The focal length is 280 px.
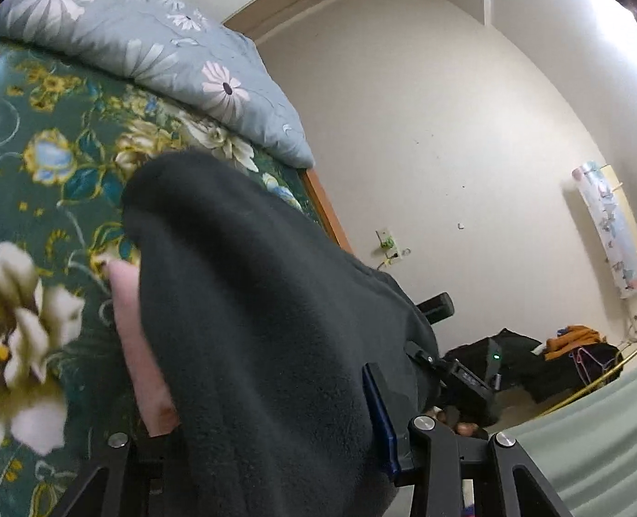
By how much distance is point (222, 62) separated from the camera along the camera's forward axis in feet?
1.696

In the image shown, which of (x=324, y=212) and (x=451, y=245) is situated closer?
(x=324, y=212)

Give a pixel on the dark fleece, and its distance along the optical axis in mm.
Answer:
(257, 315), 100 mm

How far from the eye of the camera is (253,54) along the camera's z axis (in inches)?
39.73

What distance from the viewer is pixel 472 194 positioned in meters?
1.636

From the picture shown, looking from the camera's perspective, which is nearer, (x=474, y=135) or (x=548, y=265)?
(x=548, y=265)

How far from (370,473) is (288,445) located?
3.9 cm

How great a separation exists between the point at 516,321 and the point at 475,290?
14.22 inches

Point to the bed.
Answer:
[4,153]

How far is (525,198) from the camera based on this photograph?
1494mm

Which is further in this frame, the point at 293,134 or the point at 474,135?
the point at 474,135

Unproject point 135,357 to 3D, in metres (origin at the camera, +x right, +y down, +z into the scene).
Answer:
(-0.140, 0.071, 0.173)

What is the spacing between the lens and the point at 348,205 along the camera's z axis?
77.48 inches

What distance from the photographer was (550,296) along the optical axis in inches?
54.69

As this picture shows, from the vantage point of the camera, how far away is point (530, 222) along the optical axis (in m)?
1.476

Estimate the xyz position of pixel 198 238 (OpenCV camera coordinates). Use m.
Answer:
(-0.049, -0.009, 0.109)

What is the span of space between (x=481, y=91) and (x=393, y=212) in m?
1.257

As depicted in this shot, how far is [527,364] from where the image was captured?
42.38 inches

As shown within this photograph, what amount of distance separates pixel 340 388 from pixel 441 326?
179.2 centimetres
